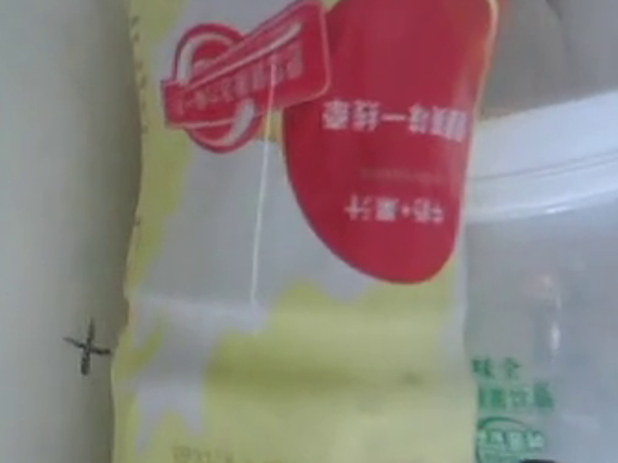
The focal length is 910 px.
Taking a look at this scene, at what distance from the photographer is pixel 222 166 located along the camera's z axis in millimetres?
125

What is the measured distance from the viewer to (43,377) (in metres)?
0.163

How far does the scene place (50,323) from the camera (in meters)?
0.163

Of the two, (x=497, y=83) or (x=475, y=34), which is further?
(x=497, y=83)

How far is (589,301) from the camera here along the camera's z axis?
0.155m

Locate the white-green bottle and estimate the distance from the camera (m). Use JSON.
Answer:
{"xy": [574, 421], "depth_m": 0.153}

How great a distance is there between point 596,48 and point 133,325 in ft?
0.463

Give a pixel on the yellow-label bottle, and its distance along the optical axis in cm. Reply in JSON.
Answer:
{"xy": [297, 421], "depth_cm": 12.1}

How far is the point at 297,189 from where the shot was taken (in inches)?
4.85

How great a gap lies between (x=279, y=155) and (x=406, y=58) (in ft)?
0.072

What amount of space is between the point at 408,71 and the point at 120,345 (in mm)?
57

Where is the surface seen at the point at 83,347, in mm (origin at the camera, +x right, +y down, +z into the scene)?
(-42, 22, 166)

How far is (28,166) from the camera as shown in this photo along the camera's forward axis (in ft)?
0.530

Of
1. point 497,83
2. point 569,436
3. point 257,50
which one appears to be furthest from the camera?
point 497,83

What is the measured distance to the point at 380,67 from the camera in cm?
12.4

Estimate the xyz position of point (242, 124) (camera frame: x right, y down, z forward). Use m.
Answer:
(-0.009, -0.015, 0.124)

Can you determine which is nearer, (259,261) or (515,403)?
(259,261)

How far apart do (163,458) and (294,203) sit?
40mm

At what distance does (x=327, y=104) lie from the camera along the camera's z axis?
4.84 inches
